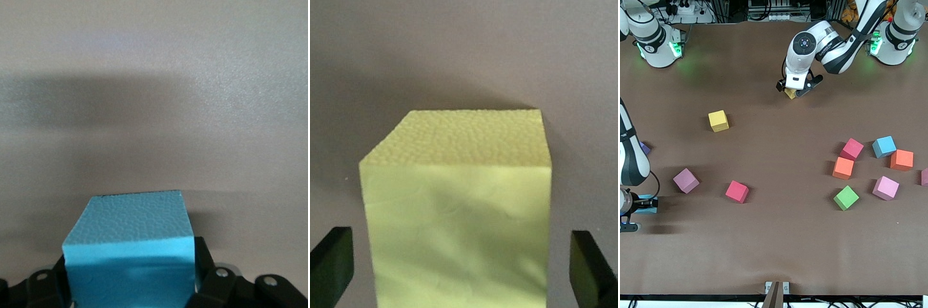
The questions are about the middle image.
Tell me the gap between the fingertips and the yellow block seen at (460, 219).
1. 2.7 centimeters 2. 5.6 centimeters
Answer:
2
